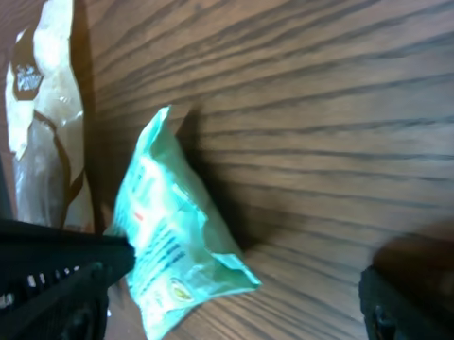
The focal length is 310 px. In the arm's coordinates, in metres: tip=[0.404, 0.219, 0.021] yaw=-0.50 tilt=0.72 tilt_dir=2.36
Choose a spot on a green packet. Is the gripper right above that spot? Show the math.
Green packet: pixel (191, 269)
Going straight down, the gripper lands at: (291, 246)
Offset right in the picture ≈ -0.026 m
Offset up in the picture ≈ -0.009 m
Picture right, in the arm's axes = (cos(yaw), sin(yaw)) = (cos(-0.50), sin(-0.50)) = (0.878, -0.479)
Picture up, in the arm's axes = (-sin(yaw), cos(yaw)) = (0.479, 0.878)
Move = offset right × picture right + offset up × picture up = -0.026 × (0.878, -0.479) + (-0.009) × (0.479, 0.878) = (-0.027, 0.005) m
Target = tip + move = (0.404, 0.219) + (-0.027, 0.005) = (0.377, 0.224) m
Distance to move = √((-0.027)² + 0.005²) = 0.027 m
Lined up (within 0.02 m)? 0.027 ≥ 0.02, so no
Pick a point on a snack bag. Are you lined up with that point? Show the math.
Snack bag: pixel (43, 107)
Going straight down, the gripper lands at: (291, 246)
Offset right in the picture ≈ -0.187 m
Offset up in the picture ≈ 0.046 m
Picture right, in the arm's axes = (cos(yaw), sin(yaw)) = (cos(-0.50), sin(-0.50)) = (0.878, -0.479)
Picture up, in the arm's axes = (-sin(yaw), cos(yaw)) = (0.479, 0.878)
Move = offset right × picture right + offset up × picture up = -0.187 × (0.878, -0.479) + 0.046 × (0.479, 0.878) = (-0.142, 0.130) m
Target = tip + move = (0.404, 0.219) + (-0.142, 0.130) = (0.262, 0.349) m
Distance to move = √((-0.142)² + 0.130²) = 0.193 m
Lined up (within 0.02 m)? 0.193 ≥ 0.02, so no
